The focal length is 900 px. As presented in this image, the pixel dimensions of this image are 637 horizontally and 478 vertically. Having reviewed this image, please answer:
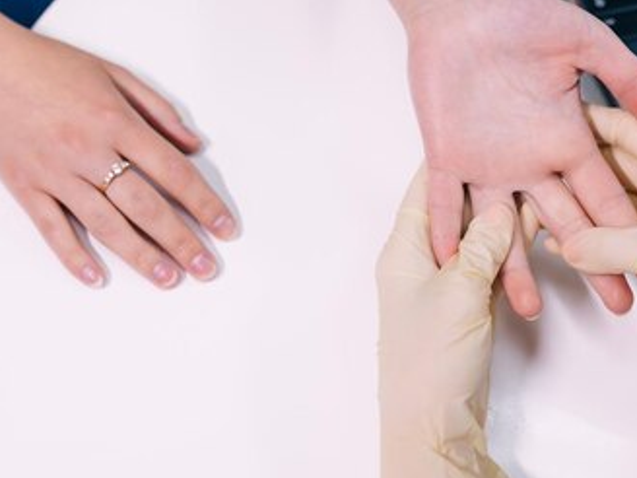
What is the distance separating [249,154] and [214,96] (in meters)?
0.05

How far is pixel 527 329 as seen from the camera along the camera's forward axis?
1.79 ft

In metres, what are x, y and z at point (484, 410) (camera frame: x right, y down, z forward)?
(0.09, 0.10, 0.52)

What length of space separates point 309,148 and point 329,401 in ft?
0.55

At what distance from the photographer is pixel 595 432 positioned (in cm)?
52

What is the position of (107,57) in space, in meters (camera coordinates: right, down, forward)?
(-0.15, -0.13, 0.62)

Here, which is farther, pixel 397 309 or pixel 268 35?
pixel 268 35

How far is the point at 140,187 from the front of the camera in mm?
582

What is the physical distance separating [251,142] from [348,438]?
0.66 feet

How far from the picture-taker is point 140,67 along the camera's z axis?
2.03ft

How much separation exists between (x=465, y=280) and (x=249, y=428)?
5.9 inches

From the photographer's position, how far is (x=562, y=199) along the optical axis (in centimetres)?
57

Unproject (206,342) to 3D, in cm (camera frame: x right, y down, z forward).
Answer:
(-7, 6, 53)

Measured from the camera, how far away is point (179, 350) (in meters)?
0.53

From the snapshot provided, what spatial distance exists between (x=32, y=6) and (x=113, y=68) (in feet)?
0.85

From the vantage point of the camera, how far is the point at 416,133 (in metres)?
0.60

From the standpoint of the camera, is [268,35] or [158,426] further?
[268,35]

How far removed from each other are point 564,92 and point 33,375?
37 centimetres

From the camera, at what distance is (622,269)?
0.52 metres

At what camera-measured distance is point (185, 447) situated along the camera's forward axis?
0.50 m

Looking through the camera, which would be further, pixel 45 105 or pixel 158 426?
pixel 45 105
